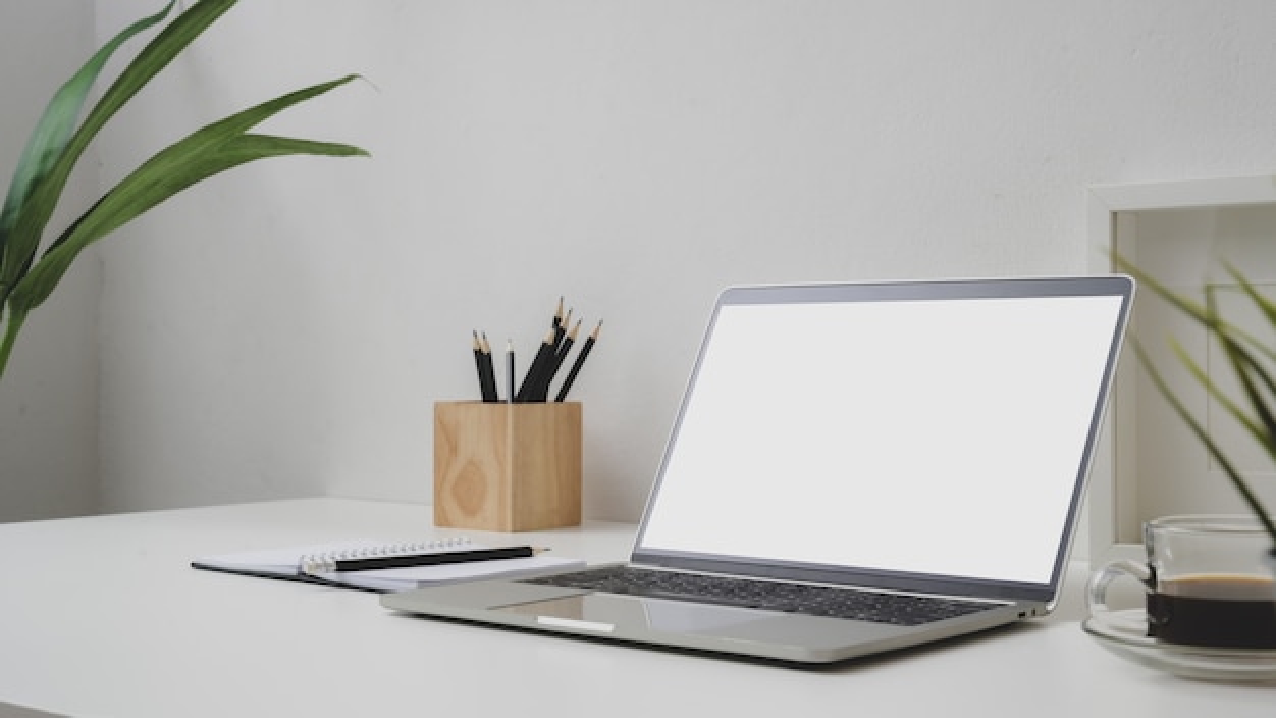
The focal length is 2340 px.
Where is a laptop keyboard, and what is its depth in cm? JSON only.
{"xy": [767, 594], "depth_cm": 119.1}
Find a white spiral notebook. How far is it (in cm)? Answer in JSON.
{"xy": [380, 576], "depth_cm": 124.3}
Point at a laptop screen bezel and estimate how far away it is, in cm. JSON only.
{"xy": [904, 296], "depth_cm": 130.0}
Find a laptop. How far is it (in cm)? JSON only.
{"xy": [853, 478], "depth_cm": 126.1}
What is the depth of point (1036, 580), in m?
1.158
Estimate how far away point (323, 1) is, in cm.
180.3
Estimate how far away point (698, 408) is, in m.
1.354
